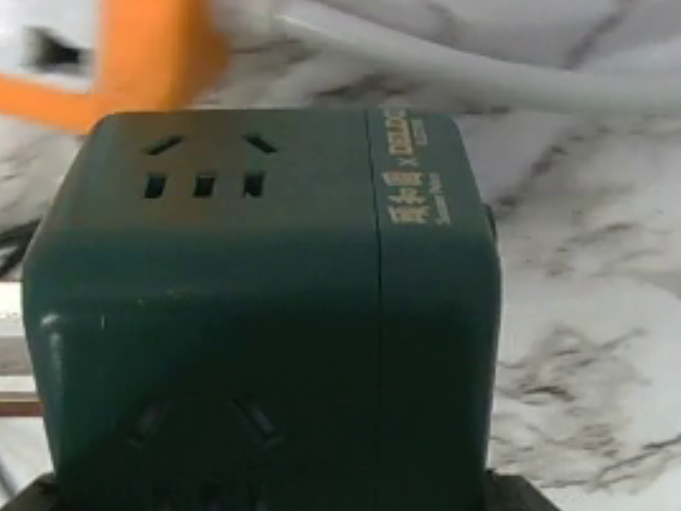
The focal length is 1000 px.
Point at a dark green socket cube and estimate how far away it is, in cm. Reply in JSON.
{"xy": [262, 293], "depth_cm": 11.4}
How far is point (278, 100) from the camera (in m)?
0.198
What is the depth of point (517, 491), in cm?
13.2
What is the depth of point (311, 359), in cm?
11.8
